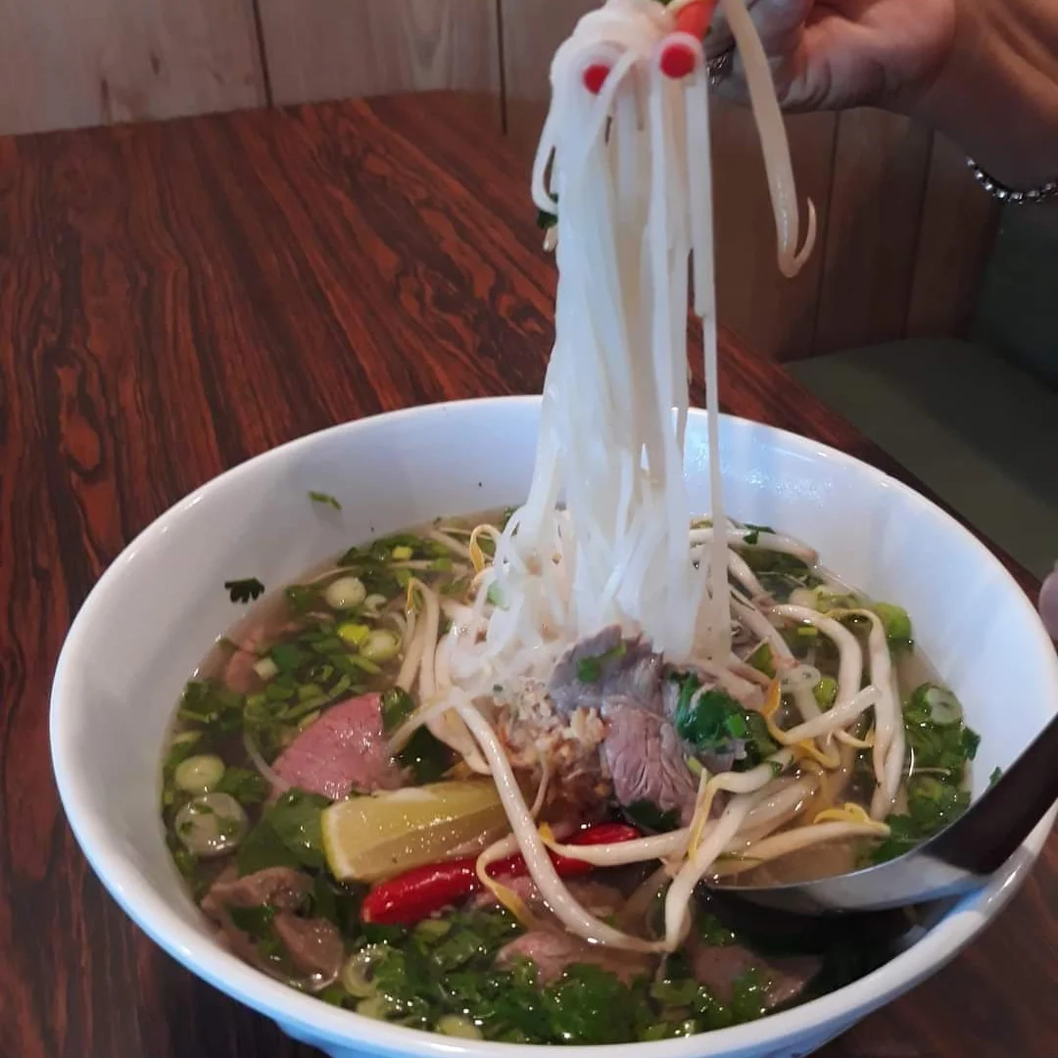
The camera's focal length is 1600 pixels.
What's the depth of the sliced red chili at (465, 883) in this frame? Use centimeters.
34
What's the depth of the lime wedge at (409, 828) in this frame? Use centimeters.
34
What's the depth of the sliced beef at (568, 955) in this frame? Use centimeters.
32
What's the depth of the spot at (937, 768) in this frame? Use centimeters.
36
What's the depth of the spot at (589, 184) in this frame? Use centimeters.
31
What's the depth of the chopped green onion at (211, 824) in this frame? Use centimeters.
34
